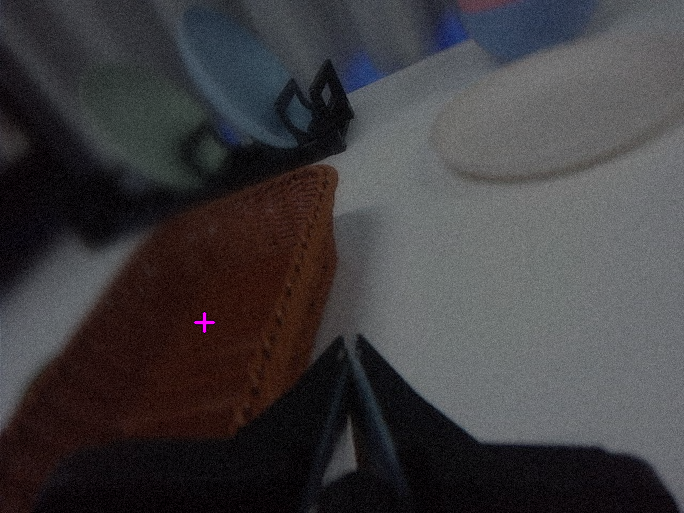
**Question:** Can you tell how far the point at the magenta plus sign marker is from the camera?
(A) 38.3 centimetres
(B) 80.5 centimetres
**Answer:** (A) 38.3 centimetres

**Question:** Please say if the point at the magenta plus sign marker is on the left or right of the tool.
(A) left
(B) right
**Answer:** (A) left

